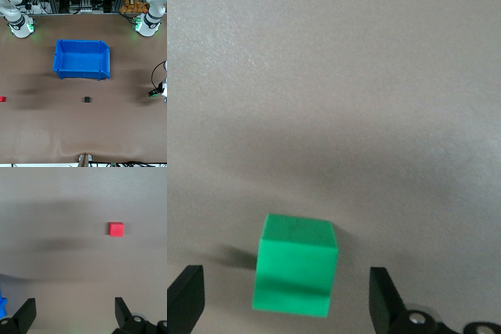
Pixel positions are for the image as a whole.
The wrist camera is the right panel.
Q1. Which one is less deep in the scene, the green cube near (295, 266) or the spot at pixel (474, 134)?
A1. The green cube near (295, 266)

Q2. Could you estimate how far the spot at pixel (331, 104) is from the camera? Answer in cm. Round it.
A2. 15 cm

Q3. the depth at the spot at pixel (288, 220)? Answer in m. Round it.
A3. 0.16 m

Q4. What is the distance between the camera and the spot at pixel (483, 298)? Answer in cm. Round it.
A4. 18 cm

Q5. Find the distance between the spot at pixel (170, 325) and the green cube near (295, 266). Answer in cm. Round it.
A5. 5 cm

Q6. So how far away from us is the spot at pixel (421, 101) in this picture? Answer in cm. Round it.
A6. 16 cm

